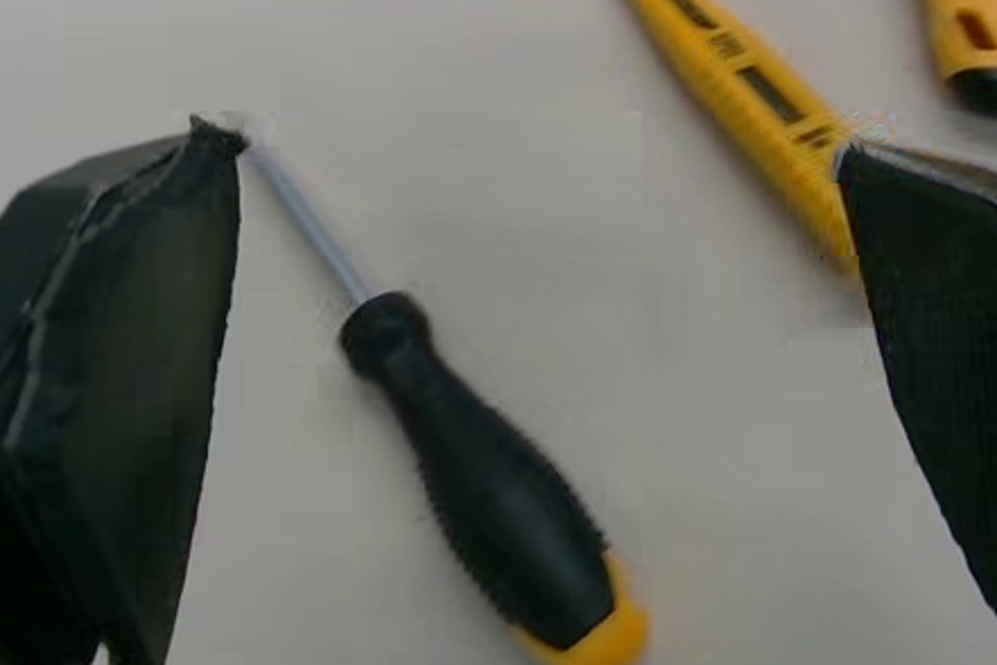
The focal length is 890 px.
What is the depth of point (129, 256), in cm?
6.6
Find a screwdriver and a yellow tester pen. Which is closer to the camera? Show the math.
Screwdriver: pixel (514, 523), depth ≈ 15.5 cm
Yellow tester pen: pixel (765, 107), depth ≈ 17.9 cm
Depths: 15.5 < 17.9
Closer to the camera: screwdriver
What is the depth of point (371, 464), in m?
0.177
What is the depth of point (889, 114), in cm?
17.8
